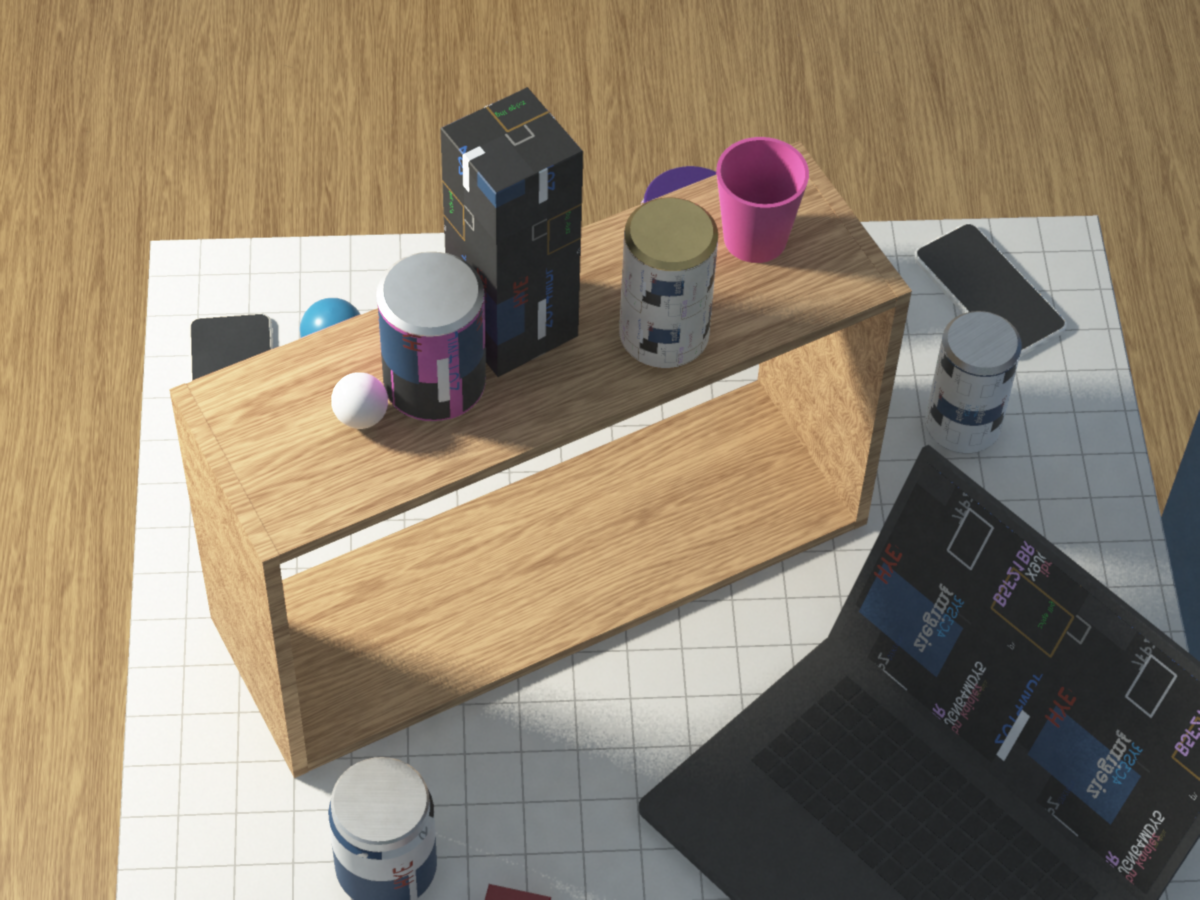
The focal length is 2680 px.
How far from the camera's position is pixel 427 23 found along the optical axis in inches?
140.47

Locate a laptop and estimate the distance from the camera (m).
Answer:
[955, 731], 2.125 m

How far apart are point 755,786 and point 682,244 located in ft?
1.561

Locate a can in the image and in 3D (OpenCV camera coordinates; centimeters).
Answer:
(432, 336), at (-11.5, -7.8, 183.5)

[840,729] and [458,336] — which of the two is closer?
[458,336]

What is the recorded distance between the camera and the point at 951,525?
2066mm

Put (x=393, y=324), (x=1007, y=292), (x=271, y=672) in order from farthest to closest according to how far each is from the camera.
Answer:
(x=1007, y=292), (x=271, y=672), (x=393, y=324)

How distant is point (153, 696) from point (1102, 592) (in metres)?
0.754

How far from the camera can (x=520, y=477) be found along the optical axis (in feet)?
7.481

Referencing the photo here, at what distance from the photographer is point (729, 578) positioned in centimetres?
221.5

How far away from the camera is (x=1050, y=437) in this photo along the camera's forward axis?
7.604 ft

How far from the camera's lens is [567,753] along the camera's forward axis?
2.130 meters

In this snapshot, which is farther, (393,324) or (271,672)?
(271,672)

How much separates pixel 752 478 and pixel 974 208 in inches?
48.57

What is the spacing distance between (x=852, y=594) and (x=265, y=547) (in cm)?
52.8

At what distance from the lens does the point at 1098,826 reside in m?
2.059

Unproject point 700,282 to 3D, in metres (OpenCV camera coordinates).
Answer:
(0.070, -0.117, 1.880)

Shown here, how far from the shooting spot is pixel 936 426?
2292 mm

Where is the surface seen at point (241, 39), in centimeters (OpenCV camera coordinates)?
(-47.3, -54.2, 354.3)
